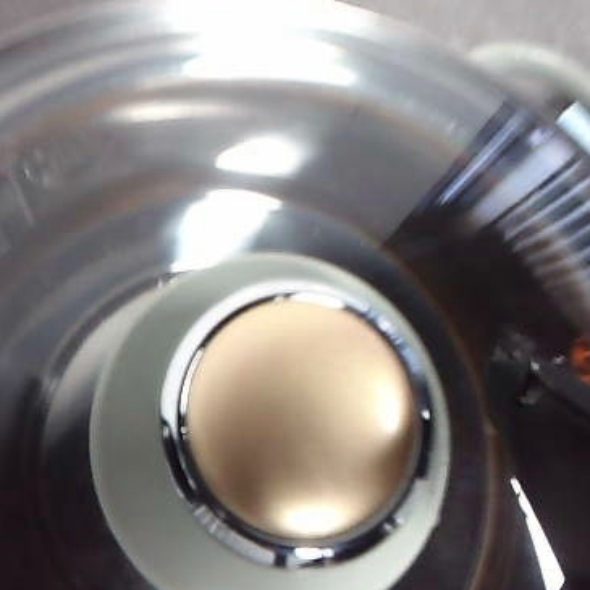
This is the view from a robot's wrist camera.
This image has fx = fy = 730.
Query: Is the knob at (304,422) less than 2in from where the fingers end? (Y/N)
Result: Y
